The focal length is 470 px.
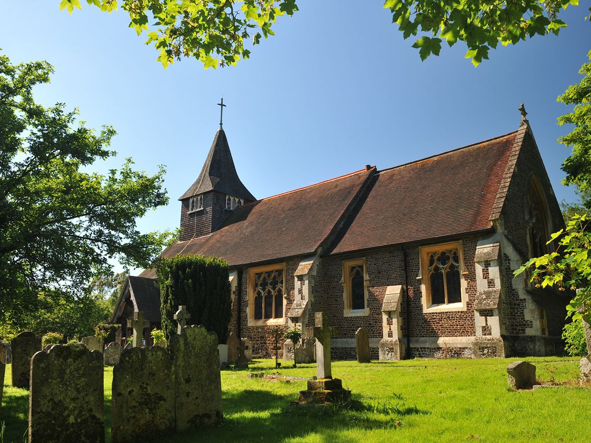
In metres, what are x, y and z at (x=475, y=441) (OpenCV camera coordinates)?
(2.08, 2.54, 5.32)

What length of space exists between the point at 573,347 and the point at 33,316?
15.3m

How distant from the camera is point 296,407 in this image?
759cm

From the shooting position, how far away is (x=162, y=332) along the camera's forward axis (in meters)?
19.2

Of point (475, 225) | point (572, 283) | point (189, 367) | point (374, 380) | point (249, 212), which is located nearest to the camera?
point (572, 283)

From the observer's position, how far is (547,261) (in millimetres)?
5276

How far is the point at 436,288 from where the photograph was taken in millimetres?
17252

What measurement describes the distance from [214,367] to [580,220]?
5.25 m

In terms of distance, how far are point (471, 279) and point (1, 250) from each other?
1403 cm

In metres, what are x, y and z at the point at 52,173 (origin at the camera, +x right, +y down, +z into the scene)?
(-6.71, -1.33, 13.02)

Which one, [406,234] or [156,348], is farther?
[406,234]

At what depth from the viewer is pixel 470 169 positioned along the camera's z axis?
1974 cm

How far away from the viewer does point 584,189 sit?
20052 millimetres

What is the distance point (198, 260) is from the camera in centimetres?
2016

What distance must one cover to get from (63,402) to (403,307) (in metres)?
14.1

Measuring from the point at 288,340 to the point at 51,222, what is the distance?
1068 centimetres

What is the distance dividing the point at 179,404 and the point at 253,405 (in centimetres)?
236

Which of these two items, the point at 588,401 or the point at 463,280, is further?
the point at 463,280

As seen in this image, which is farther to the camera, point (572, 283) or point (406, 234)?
point (406, 234)

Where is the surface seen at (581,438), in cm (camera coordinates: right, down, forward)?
(322, 245, 515)

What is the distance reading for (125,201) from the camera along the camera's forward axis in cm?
1307

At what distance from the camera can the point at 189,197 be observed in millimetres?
33466

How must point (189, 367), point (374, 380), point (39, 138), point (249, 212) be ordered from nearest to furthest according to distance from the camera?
point (189, 367)
point (374, 380)
point (39, 138)
point (249, 212)
